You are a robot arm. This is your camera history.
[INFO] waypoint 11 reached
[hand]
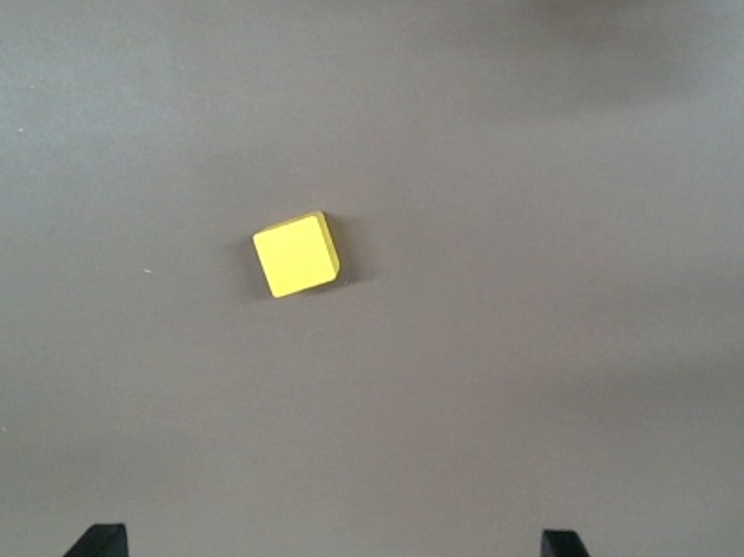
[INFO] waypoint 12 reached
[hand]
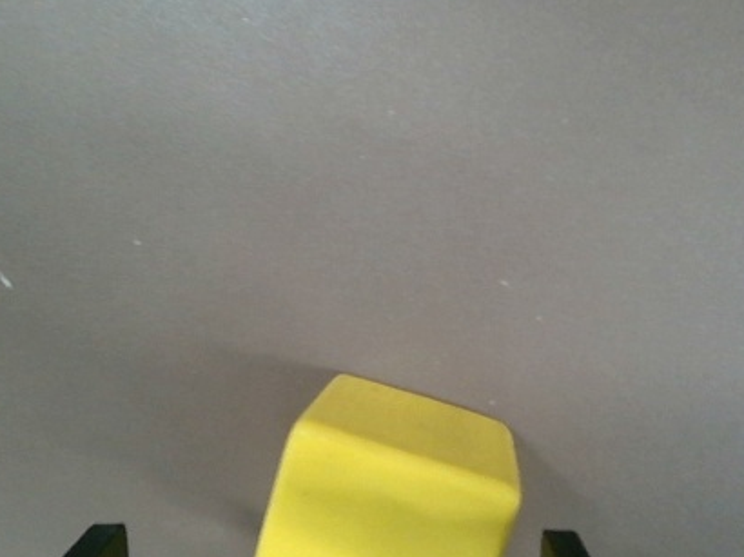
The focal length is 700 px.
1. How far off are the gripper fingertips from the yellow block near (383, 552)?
2.6 centimetres.
